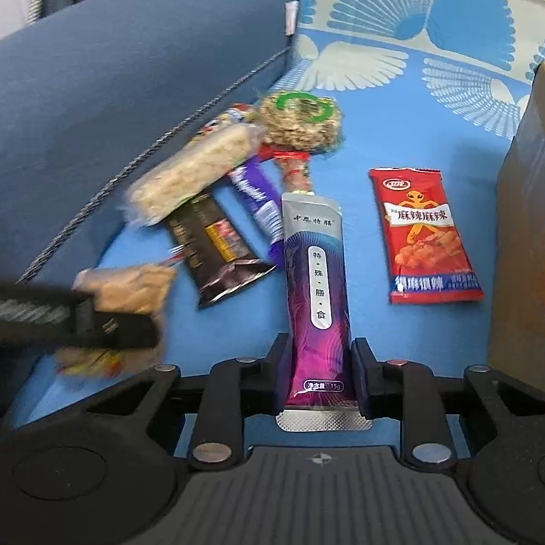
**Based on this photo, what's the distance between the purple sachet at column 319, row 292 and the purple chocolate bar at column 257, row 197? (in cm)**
approximately 13.5cm

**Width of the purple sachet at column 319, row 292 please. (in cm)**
approximately 2.5cm

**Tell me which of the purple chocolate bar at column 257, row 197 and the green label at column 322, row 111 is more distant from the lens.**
the green label

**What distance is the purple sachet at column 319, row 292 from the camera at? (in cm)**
approximately 15.7cm

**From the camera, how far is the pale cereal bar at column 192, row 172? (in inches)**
approximately 10.4in

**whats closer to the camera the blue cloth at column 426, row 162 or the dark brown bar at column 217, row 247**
the dark brown bar

